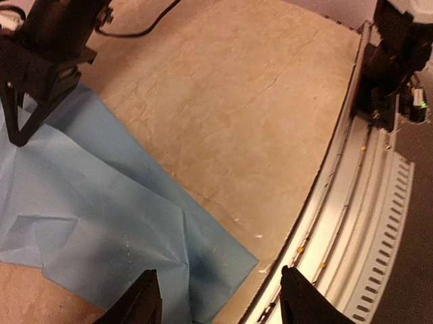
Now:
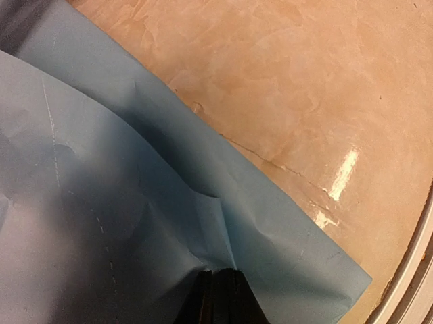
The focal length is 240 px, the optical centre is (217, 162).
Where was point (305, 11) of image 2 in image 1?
[233, 118]
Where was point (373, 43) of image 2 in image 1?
[271, 134]
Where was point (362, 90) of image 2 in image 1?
[258, 162]
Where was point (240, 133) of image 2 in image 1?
[193, 185]
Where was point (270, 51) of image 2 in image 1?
[211, 144]
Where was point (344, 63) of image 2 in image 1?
[249, 148]
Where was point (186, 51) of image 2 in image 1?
[169, 143]
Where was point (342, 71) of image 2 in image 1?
[247, 153]
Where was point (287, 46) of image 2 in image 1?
[220, 141]
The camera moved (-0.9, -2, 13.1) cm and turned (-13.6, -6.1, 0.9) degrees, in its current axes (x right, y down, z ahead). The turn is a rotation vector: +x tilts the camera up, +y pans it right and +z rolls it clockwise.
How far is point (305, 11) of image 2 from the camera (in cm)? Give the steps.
Same point in image 1: (233, 118)
Lens distortion: too large to triangulate
Depth by eye ≈ 12.3 cm
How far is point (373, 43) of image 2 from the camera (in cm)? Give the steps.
Same point in image 1: (271, 134)
Lens distortion: too large to triangulate
Depth by eye ≈ 11.5 cm
